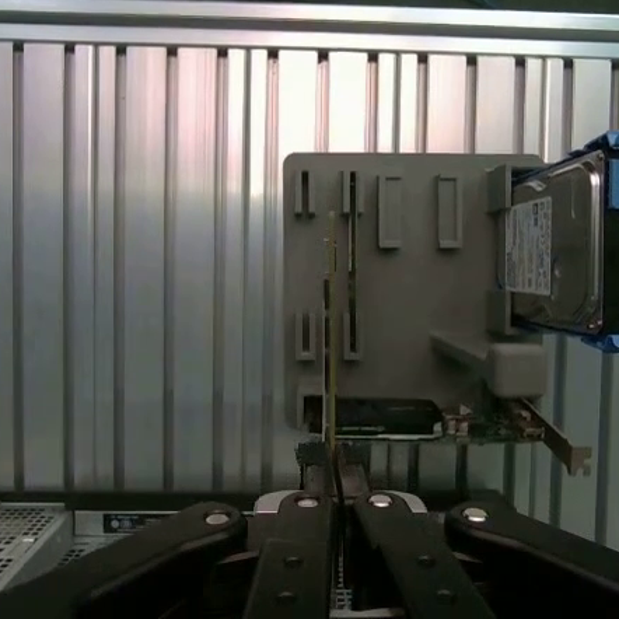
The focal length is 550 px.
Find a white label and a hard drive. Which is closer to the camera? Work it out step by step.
White label: pixel (528, 220), depth ≈ 37.2 cm
Hard drive: pixel (565, 275), depth ≈ 32.3 cm
Compare the depths: 32.3 < 37.2
Answer: hard drive
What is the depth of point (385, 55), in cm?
43.6
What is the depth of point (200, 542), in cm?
9.1
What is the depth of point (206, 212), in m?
0.44
